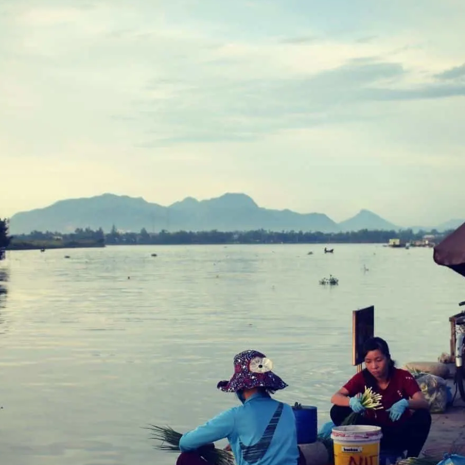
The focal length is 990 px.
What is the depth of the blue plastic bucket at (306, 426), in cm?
824.2
